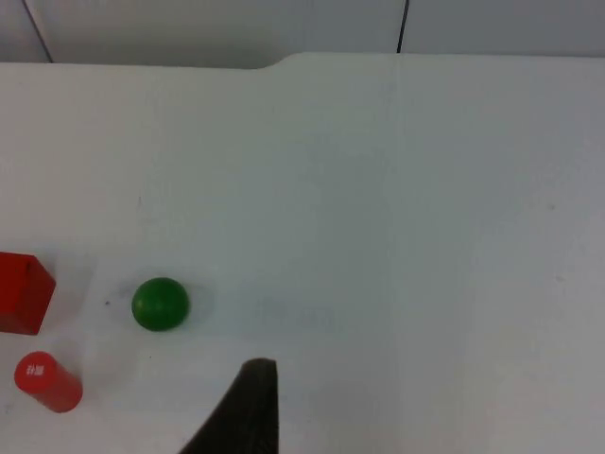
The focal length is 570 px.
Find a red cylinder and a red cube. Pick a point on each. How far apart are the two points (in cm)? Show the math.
Red cylinder: at (41, 377), depth ≈ 39.9 cm
Red cube: at (25, 284), depth ≈ 45.2 cm
Difference in the image plane ≈ 7.0 cm
Depth difference = 45.2 − 39.9 = 5.3 cm
Straight-line distance = √(difference in the image plane² + depth difference²) = √(7.0² + 5.3²) = 8.8 cm
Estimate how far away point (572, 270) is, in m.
0.517
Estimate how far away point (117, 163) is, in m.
0.577
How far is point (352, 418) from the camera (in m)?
0.446
